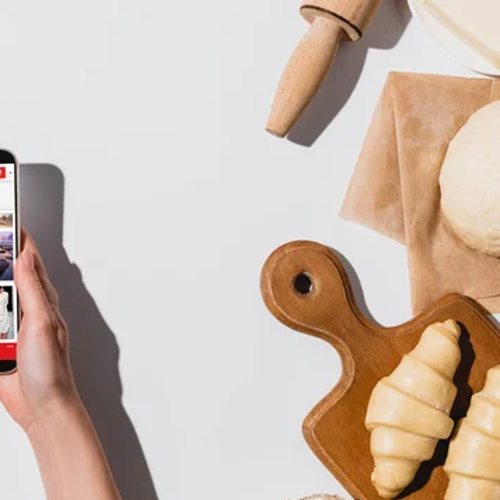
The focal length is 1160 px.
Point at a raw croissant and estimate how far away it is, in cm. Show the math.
Pixel: (413, 408)
Endpoints: (380, 495), (448, 320)
Span in the image = sqrt((448 - 380)**2 + (495 - 320)**2) = 188 px
Physical span ~ 12.3 cm
Distance = focal length * physical span / span in the image = 1160 * 12.3 / 188 = 75.9 cm
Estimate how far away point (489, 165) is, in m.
0.76
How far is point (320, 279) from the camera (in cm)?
79.3
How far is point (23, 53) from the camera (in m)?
0.81
